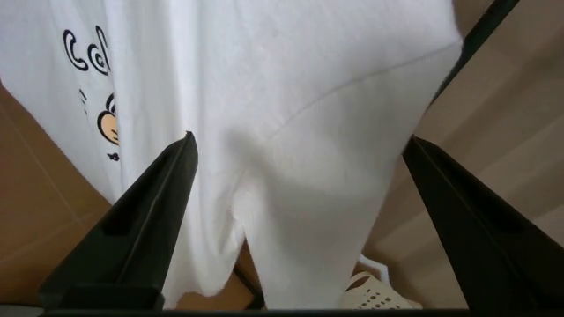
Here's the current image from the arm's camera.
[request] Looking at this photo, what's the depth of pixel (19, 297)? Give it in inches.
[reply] Approx. 32.7 in
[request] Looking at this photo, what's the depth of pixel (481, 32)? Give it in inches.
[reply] Approx. 11.9 in
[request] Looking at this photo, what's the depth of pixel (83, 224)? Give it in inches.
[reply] Approx. 39.1 in
